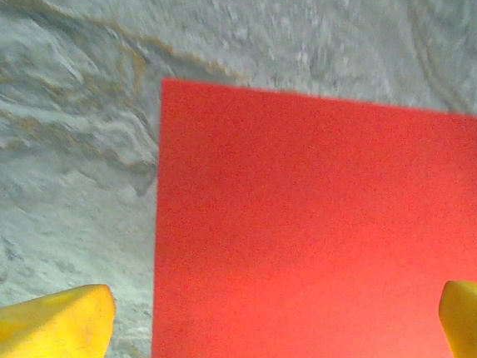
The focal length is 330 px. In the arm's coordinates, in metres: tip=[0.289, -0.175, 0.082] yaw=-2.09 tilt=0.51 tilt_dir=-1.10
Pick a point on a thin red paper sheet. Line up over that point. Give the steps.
Thin red paper sheet: at (319, 220)
Where the gripper would land: (234, 247)
Offset right in the picture: about 0.044 m
Offset up in the picture: about 0.011 m
Picture right, in the arm's axes = (cos(yaw), sin(yaw)) = (cos(-2.09), sin(-2.09)) = (-0.496, -0.868)
Picture up, in the arm's axes = (-sin(yaw), cos(yaw)) = (0.868, -0.496)
Move = offset right * picture right + offset up * picture up = 0.044 * (-0.496, -0.868) + 0.011 * (0.868, -0.496) = (-0.012, -0.044) m
Goal = tip + move = (0.289, -0.175) + (-0.012, -0.044) = (0.277, -0.219) m
Distance to move = sqrt((-0.012)^2 + (-0.044)^2) = 0.046 m
Lined up before the move (within 0.02 m)? 0.046 >= 0.02, so no
